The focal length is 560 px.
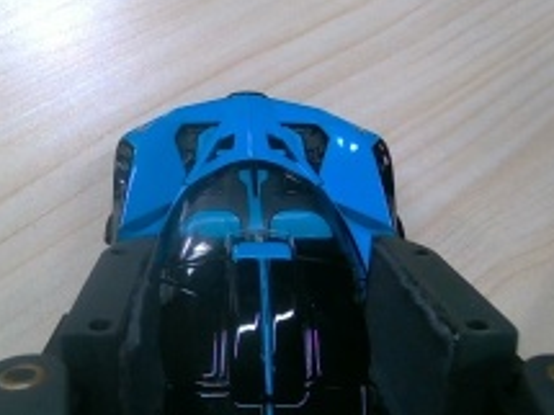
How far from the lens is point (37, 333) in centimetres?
13.0

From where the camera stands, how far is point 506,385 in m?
0.071

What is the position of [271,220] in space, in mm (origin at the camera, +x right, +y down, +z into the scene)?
(-1, 3, 111)

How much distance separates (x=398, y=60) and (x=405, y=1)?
0.032m

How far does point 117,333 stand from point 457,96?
0.154 metres

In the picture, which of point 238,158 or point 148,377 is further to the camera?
point 238,158

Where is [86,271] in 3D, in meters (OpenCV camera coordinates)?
(-0.050, 0.017, 0.140)

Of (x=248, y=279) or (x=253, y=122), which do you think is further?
(x=253, y=122)

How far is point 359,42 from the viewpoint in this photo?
200mm

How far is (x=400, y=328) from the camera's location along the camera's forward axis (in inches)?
3.30

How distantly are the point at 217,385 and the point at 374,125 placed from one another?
116 millimetres

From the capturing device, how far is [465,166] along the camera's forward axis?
0.174 meters

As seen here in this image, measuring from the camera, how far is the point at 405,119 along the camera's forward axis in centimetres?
18.2

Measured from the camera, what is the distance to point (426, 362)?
7.6 centimetres

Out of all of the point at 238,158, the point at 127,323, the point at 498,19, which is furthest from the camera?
the point at 498,19

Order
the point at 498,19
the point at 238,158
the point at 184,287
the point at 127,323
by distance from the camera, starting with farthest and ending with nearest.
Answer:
the point at 498,19 → the point at 238,158 → the point at 184,287 → the point at 127,323

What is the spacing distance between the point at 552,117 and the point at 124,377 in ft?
0.551

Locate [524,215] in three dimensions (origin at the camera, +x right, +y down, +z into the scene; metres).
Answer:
(0.069, 0.002, 0.166)

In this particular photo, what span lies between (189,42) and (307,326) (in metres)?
0.132

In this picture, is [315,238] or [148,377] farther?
[315,238]

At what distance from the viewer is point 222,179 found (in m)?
0.121

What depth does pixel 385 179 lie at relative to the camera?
0.411 ft
